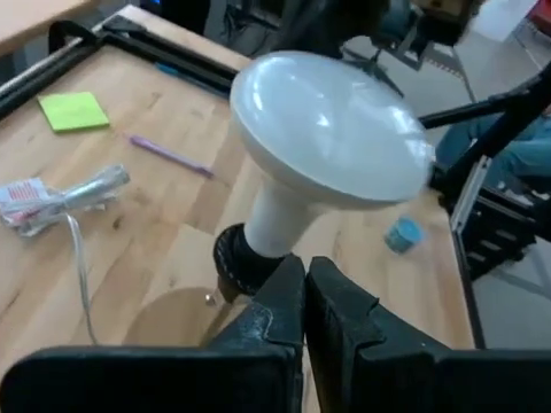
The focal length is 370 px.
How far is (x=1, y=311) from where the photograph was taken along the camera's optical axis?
0.342 m

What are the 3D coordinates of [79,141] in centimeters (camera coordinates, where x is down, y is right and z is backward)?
(-9.0, -27.1, -50.9)

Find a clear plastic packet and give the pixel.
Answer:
(53, 199)

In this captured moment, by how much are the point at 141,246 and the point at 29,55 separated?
1.601 ft

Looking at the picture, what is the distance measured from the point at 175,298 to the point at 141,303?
0.044 meters

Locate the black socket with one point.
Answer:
(238, 263)

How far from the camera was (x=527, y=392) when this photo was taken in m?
0.036

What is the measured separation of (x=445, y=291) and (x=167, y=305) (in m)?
0.431

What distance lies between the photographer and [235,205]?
536 mm

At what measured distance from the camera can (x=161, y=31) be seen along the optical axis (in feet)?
2.483

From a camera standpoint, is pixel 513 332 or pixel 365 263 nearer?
pixel 365 263

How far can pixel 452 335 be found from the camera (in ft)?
1.730

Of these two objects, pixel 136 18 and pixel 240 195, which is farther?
pixel 136 18

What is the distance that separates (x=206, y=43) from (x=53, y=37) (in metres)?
0.296

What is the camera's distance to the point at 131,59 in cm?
67.5

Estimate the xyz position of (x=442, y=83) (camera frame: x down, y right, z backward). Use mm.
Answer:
(-1167, 1578, -3523)

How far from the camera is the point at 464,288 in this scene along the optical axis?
0.600 meters

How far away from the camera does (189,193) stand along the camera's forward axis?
522 mm

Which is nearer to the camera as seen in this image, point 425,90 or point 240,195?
point 240,195
